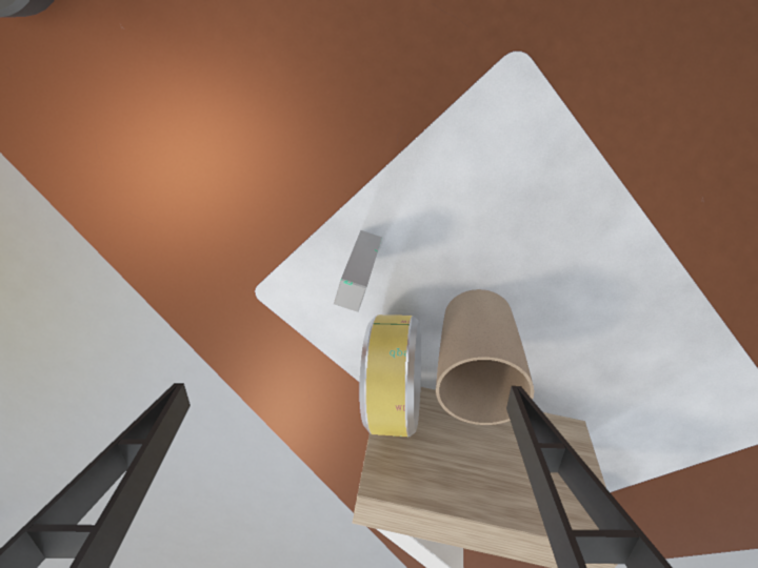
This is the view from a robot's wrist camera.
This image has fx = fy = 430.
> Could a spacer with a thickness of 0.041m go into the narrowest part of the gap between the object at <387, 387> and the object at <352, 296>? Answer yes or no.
No
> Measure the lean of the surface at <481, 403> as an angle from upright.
2°
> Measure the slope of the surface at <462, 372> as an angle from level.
87°
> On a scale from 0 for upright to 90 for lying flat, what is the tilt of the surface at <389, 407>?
76°
